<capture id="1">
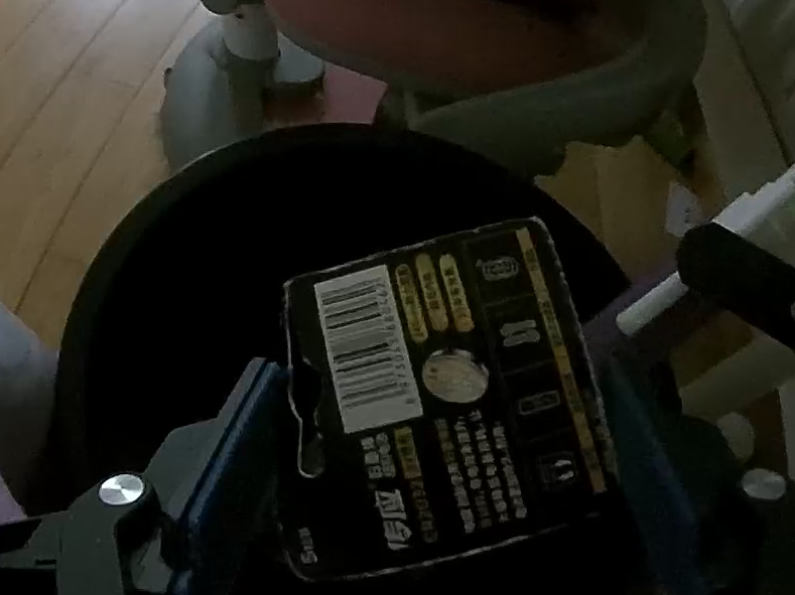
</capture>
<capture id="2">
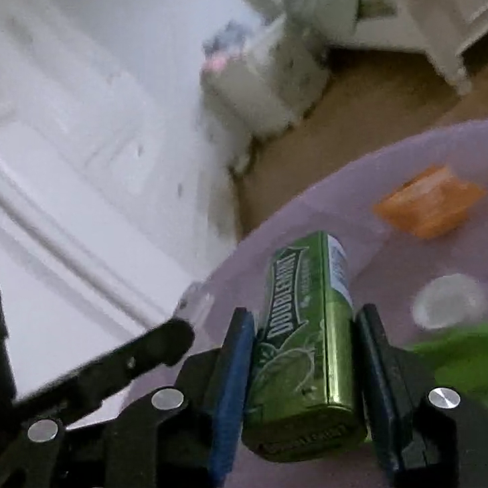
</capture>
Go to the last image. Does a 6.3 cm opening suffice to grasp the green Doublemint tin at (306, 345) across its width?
yes
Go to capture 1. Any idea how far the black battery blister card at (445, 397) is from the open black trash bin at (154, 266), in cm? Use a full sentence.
Going straight from the black battery blister card at (445, 397) to the open black trash bin at (154, 266) covers 17.7 cm.
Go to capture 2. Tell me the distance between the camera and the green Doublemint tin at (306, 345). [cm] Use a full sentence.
The green Doublemint tin at (306, 345) is at a depth of 10.8 cm.
